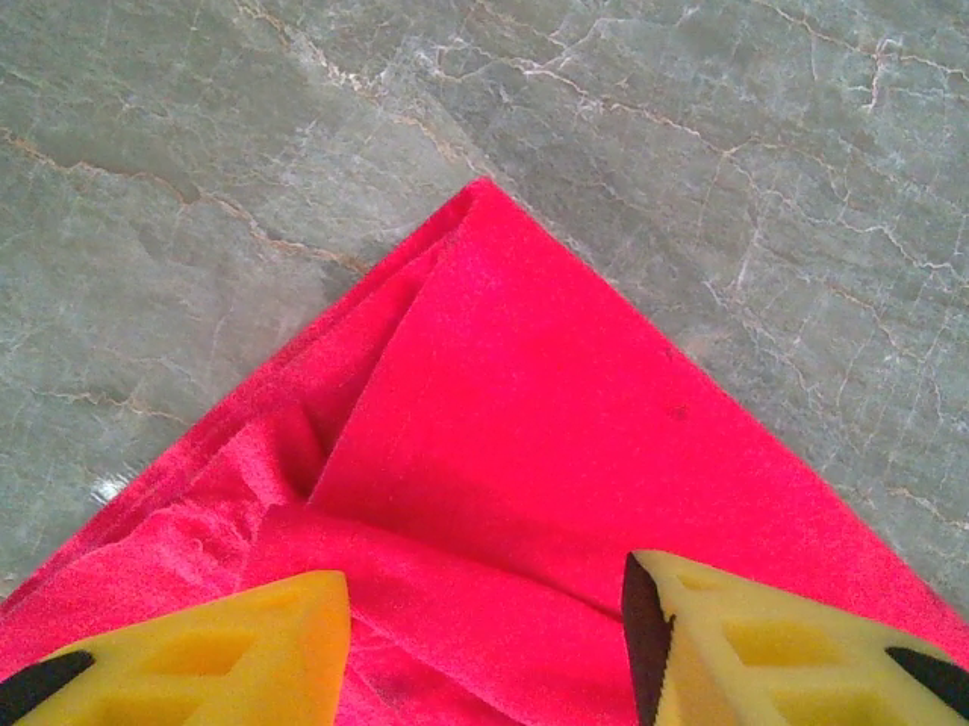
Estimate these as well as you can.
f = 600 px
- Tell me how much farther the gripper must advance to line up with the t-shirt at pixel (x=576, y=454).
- 0.075 meters or so.
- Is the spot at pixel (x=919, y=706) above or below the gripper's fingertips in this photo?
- The spot at pixel (x=919, y=706) appears below the gripper's fingertips in the photo.
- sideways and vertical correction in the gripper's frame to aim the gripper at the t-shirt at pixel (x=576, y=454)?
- You'd move 0.026 meters right and 0.026 meters down.
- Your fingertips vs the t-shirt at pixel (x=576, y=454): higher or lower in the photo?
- In the photo, the fingertips appear lower than the t-shirt at pixel (x=576, y=454).
